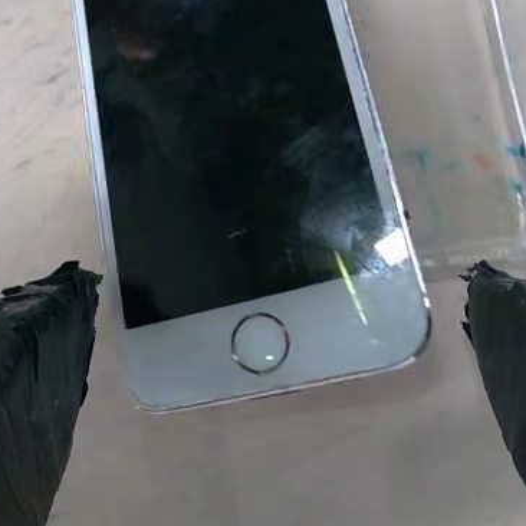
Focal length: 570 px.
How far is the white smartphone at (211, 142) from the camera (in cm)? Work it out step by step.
Real span ≈ 5.5 cm
Edge pixels: (92, 163), (376, 114)
Span in the image = √((376 - 92)² + (163 - 114)²) = 288 px
Depth = focal length · real span / span in the image = 570 · 5.5 / 288 = 10.9 cm
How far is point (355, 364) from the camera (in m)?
0.09
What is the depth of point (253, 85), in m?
0.10
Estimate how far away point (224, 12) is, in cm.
10.9
